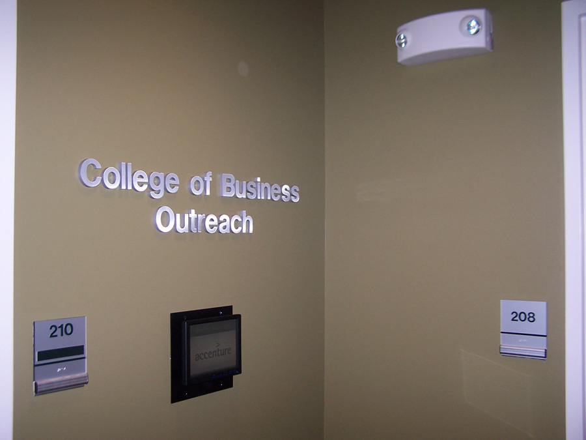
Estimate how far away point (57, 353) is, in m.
1.705
